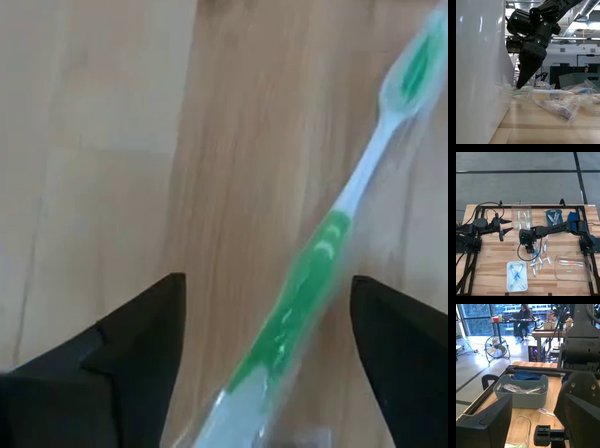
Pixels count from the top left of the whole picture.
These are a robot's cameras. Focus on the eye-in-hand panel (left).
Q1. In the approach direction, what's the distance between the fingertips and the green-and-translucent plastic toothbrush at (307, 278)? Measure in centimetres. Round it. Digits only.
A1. 2

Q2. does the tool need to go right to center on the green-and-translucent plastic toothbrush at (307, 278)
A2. Yep.

